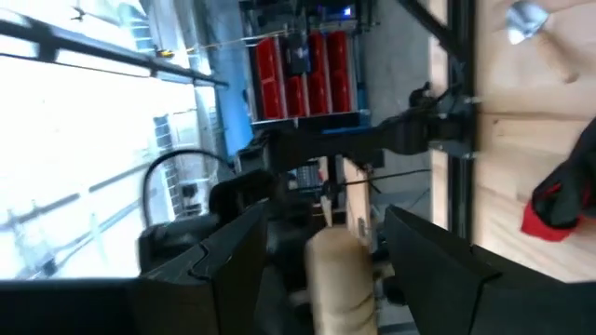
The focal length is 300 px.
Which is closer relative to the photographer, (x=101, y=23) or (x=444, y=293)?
(x=444, y=293)

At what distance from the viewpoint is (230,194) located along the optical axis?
0.936 feet

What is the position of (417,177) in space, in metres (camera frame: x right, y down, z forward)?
(1.149, 0.068, 2.950)

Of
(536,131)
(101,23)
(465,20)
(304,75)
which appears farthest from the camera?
(304,75)

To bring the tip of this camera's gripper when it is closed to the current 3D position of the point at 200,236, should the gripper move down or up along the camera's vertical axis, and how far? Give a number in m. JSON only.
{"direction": "down", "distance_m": 0.033}

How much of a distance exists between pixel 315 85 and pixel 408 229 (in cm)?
476.5

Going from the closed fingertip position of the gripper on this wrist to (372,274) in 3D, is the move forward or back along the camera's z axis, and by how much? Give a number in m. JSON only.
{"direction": "forward", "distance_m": 0.061}

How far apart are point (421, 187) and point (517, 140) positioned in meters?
2.533

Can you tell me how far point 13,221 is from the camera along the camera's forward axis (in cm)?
218.2

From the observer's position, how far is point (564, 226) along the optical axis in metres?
0.359

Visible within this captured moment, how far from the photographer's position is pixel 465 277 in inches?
2.43

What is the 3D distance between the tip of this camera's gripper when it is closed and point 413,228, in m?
0.033

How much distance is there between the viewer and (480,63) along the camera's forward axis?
0.553m

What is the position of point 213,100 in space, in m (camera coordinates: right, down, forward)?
(-1.464, -1.188, 5.084)

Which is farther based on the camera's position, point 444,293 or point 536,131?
point 536,131

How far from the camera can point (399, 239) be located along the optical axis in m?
0.092

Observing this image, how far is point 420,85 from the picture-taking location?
9.001 ft

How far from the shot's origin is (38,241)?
7.750 feet

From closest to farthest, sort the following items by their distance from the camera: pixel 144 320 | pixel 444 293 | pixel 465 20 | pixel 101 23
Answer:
1. pixel 144 320
2. pixel 444 293
3. pixel 465 20
4. pixel 101 23

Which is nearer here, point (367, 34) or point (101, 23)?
point (101, 23)

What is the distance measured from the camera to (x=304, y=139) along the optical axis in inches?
22.05

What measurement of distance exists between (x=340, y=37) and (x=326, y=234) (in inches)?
189.68

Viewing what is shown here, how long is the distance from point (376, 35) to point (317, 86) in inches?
46.18

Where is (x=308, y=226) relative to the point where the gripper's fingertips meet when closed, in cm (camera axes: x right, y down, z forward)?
(-0.4, 2.1, 10.4)

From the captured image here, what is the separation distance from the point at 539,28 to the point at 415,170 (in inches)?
104.92

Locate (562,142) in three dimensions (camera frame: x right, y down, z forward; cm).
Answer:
(35.3, -3.7, 40.3)

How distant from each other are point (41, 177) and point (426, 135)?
2.942 m
